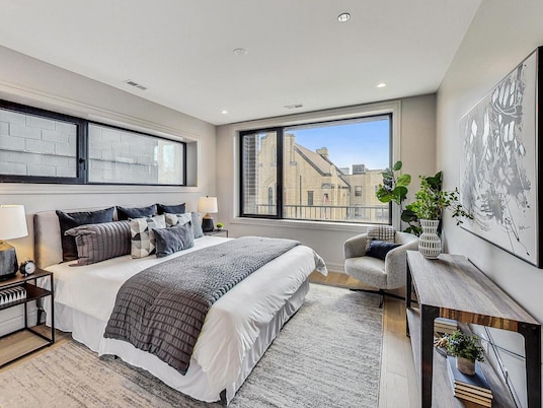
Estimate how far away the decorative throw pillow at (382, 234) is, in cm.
358.0
